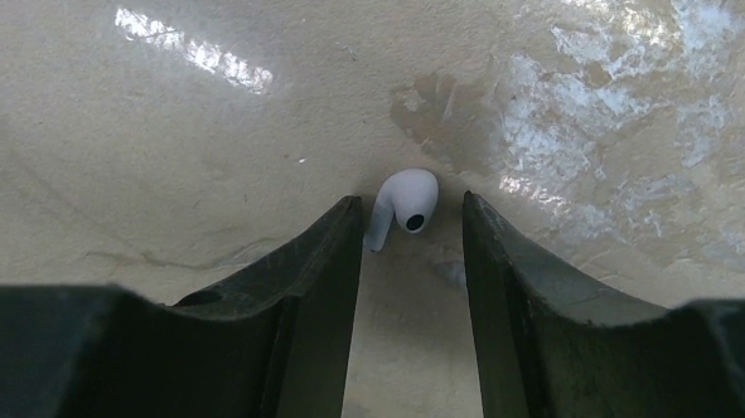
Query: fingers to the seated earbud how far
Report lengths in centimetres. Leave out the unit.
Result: 0.8
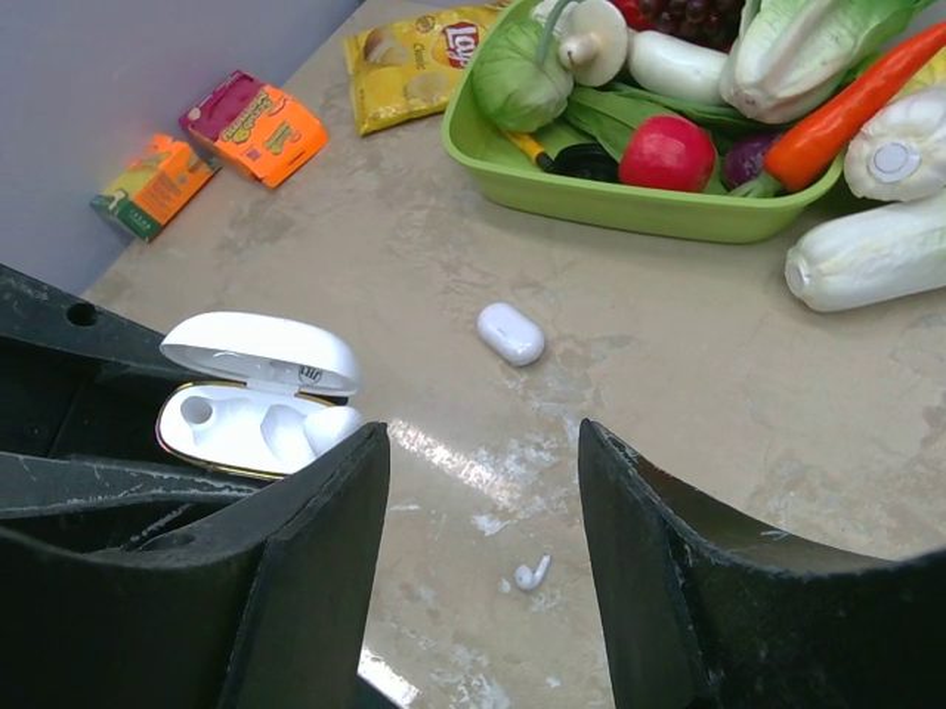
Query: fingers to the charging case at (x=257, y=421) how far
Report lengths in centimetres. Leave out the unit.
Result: 5.9
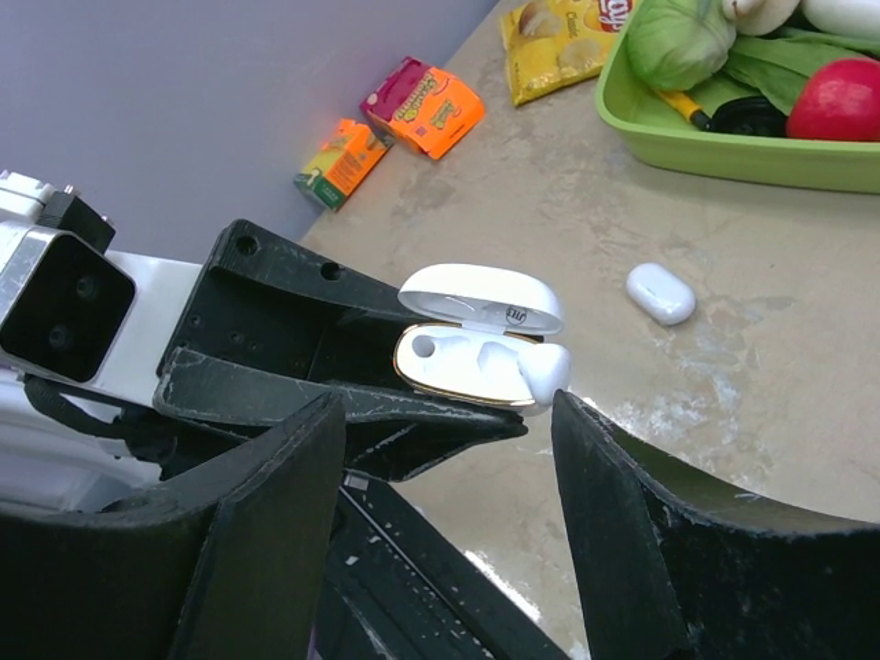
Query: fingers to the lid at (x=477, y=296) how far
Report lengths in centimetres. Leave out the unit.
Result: 3.5
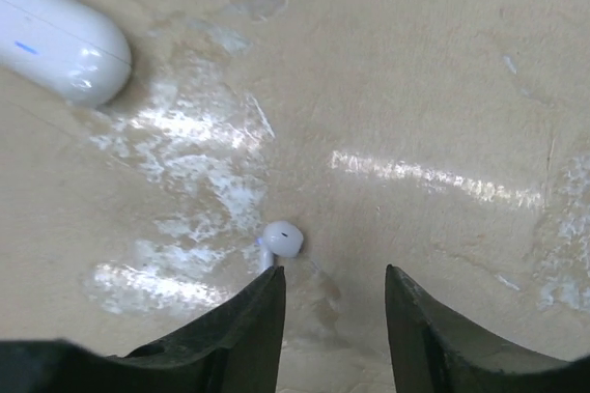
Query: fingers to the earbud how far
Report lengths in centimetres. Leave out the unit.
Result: 4.7
